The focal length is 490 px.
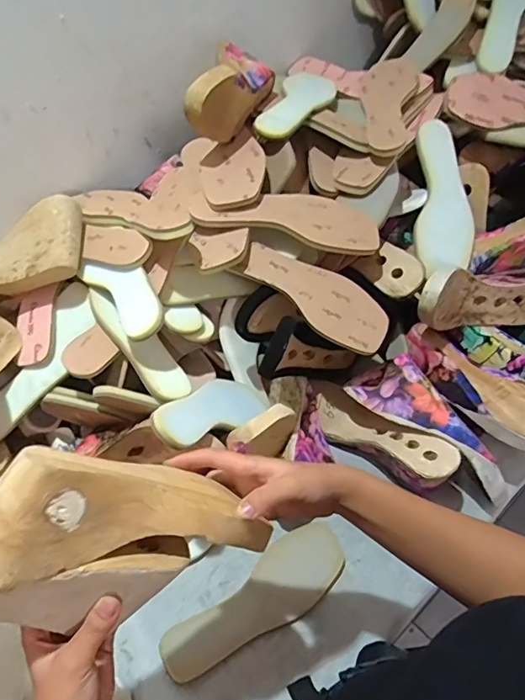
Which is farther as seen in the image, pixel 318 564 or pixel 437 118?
pixel 437 118

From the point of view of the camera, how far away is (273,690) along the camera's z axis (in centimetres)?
49.0

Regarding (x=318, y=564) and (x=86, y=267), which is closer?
(x=318, y=564)

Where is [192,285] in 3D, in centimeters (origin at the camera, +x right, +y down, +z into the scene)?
(-9.1, -8.0, 65.3)

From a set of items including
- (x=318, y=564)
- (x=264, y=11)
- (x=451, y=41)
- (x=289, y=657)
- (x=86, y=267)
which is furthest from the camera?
(x=264, y=11)

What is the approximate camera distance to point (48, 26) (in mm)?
638

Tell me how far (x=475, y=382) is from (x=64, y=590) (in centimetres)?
52.3

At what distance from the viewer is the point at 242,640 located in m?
0.522

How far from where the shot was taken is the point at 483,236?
71.9 centimetres

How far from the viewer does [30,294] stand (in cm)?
67.5

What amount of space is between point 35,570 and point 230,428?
317 millimetres

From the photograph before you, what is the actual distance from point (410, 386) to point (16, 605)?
503 millimetres

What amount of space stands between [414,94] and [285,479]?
0.684 metres

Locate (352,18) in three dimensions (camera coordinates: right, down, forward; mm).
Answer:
(167, -604, 990)

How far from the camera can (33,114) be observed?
662mm

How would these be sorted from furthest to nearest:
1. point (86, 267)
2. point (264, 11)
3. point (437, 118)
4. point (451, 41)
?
point (264, 11) → point (451, 41) → point (437, 118) → point (86, 267)

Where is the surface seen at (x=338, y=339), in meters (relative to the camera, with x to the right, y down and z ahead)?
(0.094, -0.010, 0.619)

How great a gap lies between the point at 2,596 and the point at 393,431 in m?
0.489

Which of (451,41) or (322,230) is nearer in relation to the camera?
(322,230)

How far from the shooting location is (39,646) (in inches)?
13.03

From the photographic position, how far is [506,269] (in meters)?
0.730

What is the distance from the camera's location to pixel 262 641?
0.524m

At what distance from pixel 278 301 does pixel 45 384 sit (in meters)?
0.317
